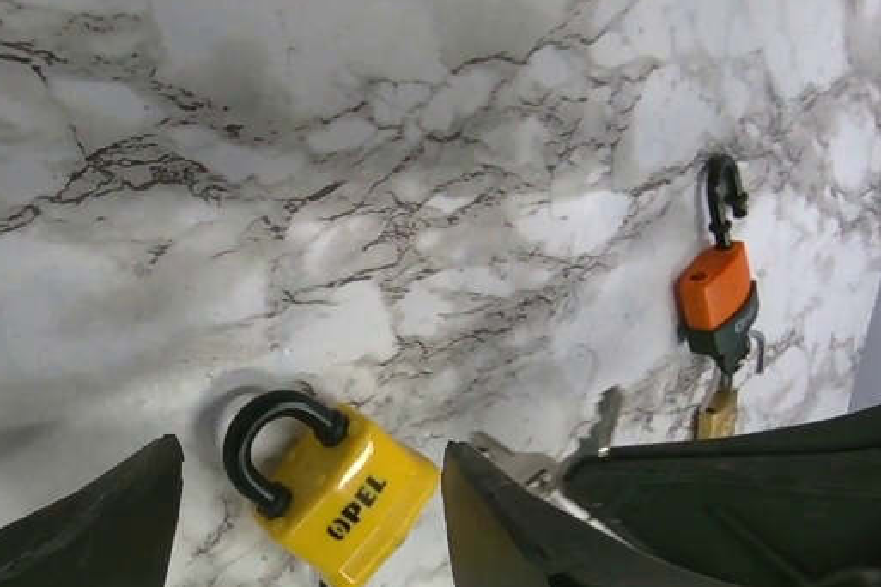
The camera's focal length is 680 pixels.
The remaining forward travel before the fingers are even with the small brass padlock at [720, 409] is 15 centimeters.
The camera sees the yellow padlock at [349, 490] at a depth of 19 centimeters.
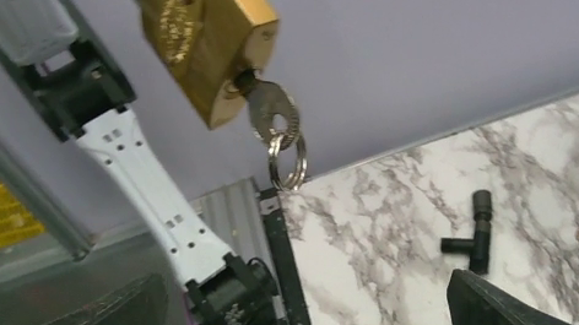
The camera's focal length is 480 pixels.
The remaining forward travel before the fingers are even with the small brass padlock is 1 centimeter.
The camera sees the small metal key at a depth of 10 centimeters.
